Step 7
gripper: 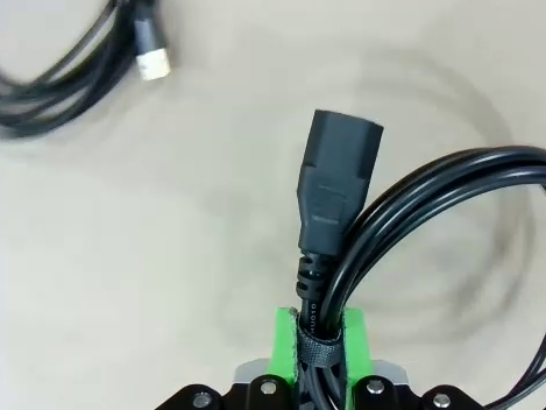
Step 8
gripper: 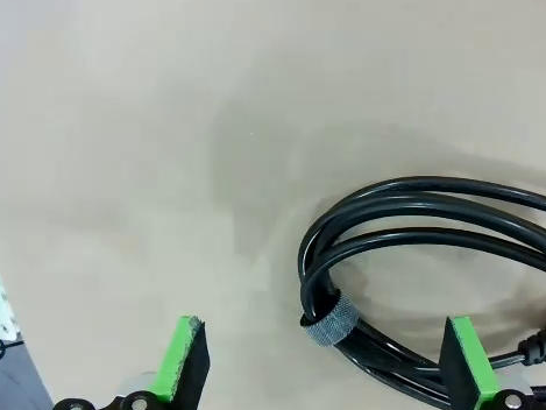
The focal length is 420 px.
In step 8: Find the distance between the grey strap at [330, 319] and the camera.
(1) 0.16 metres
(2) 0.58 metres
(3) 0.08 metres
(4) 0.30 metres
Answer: (1) 0.16 metres
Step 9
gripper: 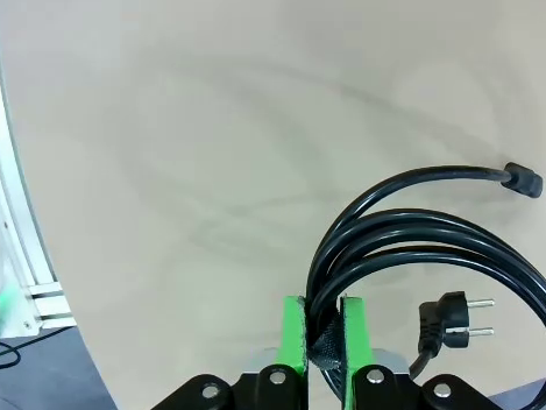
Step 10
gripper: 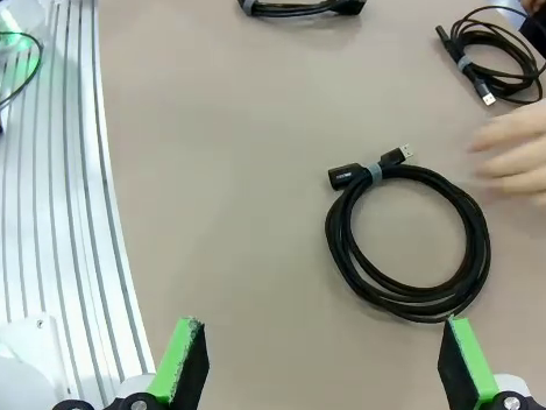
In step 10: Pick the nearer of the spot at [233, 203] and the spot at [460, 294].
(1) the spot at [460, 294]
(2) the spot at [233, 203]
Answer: (1) the spot at [460, 294]
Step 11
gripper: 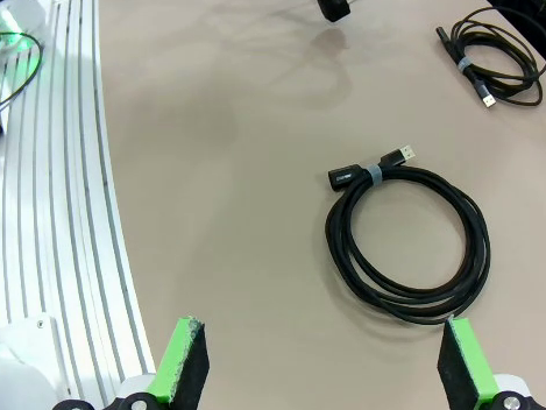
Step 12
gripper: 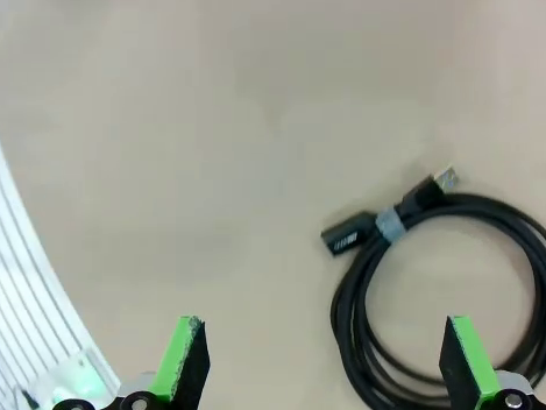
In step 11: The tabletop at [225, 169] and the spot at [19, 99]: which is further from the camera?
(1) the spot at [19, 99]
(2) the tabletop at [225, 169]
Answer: (1) the spot at [19, 99]
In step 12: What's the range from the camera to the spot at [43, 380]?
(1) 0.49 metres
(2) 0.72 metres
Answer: (1) 0.49 metres
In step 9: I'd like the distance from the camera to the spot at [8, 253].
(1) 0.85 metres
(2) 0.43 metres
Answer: (2) 0.43 metres
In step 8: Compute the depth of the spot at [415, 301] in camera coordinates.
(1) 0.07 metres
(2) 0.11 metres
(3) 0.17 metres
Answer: (3) 0.17 metres
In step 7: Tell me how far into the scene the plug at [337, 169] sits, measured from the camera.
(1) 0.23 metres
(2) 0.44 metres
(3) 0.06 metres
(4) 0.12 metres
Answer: (4) 0.12 metres
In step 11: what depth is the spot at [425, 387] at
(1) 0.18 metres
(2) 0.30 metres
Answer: (2) 0.30 metres
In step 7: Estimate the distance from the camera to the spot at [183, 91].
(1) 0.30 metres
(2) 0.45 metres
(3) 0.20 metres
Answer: (3) 0.20 metres
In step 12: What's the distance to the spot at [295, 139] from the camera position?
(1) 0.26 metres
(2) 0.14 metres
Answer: (1) 0.26 metres
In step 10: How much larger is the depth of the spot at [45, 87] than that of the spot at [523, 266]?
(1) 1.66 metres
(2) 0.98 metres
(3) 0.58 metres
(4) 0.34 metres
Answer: (4) 0.34 metres
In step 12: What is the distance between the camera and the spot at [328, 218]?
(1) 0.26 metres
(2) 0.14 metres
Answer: (1) 0.26 metres
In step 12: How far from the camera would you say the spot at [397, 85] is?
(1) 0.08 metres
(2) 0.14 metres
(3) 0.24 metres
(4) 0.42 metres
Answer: (3) 0.24 metres
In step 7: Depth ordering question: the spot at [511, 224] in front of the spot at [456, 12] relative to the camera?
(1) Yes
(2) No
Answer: (2) No
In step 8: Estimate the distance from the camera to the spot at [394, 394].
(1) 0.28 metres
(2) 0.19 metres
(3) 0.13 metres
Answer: (2) 0.19 metres
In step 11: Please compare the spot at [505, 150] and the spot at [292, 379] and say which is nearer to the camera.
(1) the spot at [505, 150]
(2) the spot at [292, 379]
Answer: (2) the spot at [292, 379]
